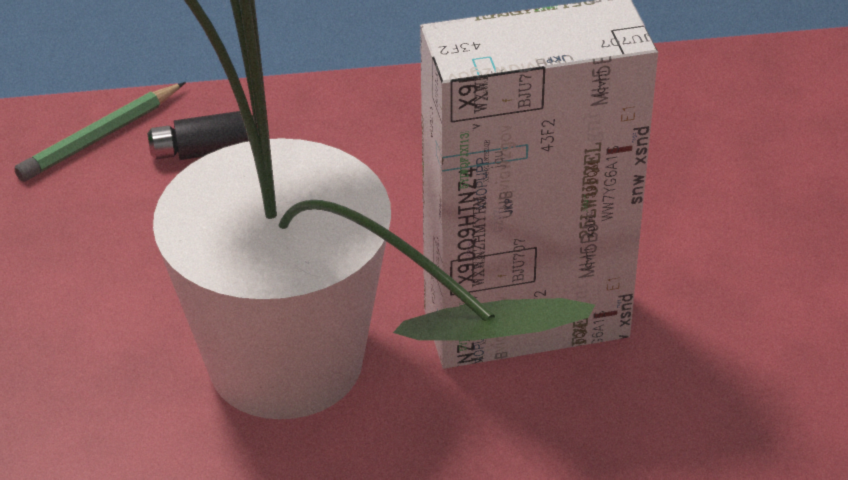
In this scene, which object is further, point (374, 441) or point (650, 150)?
point (650, 150)

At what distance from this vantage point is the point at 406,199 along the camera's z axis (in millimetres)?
889

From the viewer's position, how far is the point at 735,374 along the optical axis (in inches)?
31.57

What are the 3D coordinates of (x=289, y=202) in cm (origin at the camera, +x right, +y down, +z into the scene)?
(-5.6, -1.6, 75.5)

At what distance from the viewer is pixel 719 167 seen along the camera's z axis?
90.4cm

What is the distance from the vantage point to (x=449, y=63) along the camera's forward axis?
0.702m

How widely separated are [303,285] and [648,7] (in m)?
1.562

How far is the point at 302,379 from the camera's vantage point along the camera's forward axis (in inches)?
30.04

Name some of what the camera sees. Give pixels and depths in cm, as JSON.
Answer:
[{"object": "box", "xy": [536, 166], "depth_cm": 73.5}, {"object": "plug", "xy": [197, 136], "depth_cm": 89.9}]

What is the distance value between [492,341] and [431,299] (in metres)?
0.033

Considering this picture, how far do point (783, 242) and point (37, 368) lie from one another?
0.354m

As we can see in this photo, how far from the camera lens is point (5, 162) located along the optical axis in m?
0.912

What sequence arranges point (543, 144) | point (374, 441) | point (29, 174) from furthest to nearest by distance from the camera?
point (29, 174) → point (374, 441) → point (543, 144)

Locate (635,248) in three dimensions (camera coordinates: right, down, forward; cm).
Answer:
(9.1, 0.4, 78.0)

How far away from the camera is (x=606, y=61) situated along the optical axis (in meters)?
0.705

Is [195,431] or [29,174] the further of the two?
[29,174]

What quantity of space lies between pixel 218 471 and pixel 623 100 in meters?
0.231

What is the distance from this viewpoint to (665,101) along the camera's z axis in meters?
0.943
